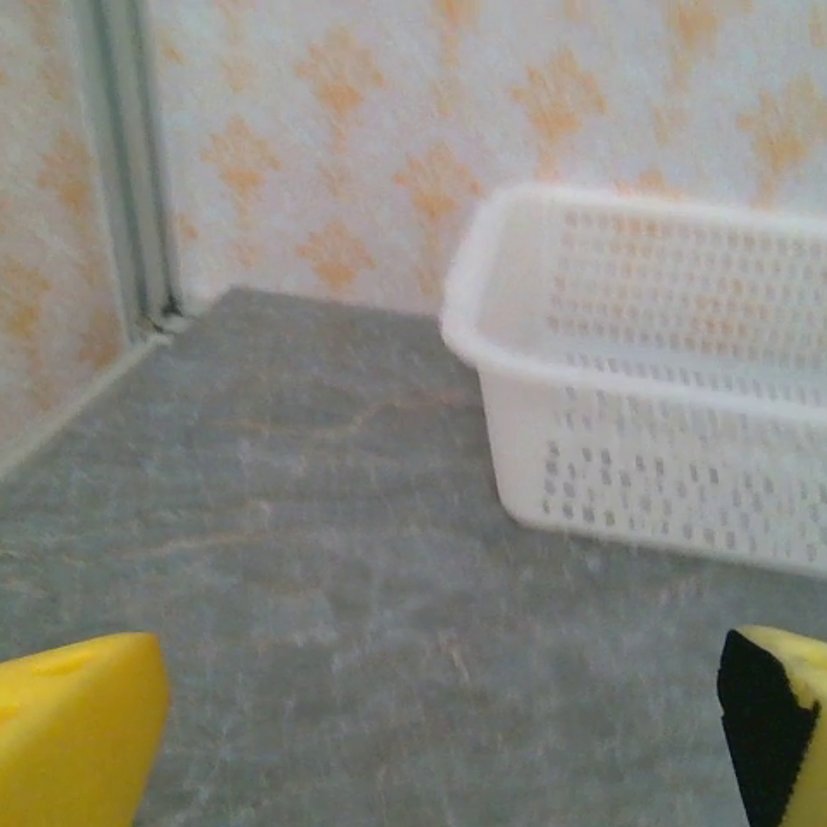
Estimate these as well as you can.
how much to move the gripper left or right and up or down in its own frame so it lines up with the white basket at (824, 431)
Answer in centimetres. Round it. In the end effector's frame, pointing the fingers straight at the white basket at (824, 431) calls for a shift of 13 cm to the right and 3 cm down.
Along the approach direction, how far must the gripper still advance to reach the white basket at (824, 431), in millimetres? 133 mm along the approach axis.
